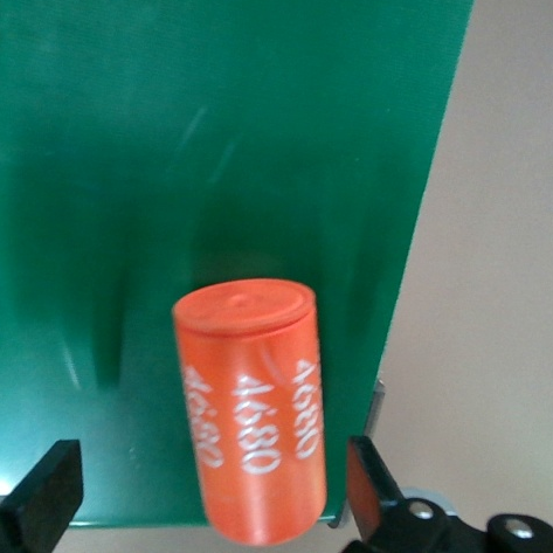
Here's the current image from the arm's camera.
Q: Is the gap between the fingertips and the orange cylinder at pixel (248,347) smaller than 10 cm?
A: Yes.
